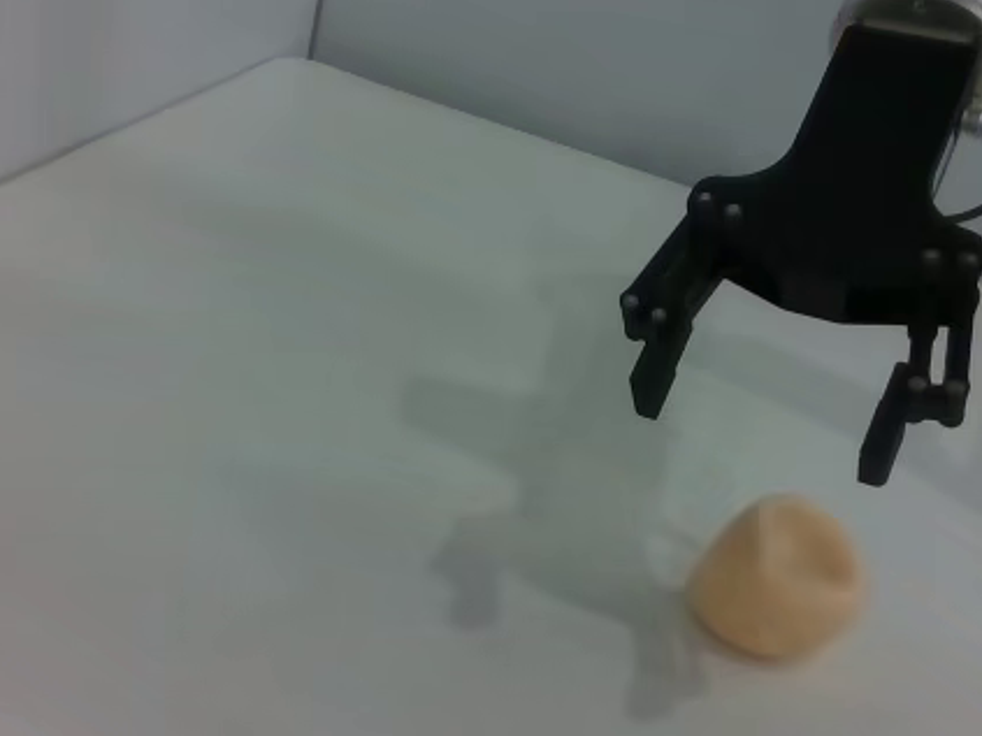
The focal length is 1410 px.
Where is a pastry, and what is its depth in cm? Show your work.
Position in the image: (776, 576)
Edges: (724, 646), (835, 521)
Size in the image = √((835 − 724)² + (646 − 521)²) = 167 px
True size ≈ 6.0 cm
Distance from the camera = focal length × true size / size in the image = 1410 × 6.0 / 167 = 50.7 cm
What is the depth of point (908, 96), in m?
0.443
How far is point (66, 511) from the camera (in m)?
0.484
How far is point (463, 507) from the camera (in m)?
0.545
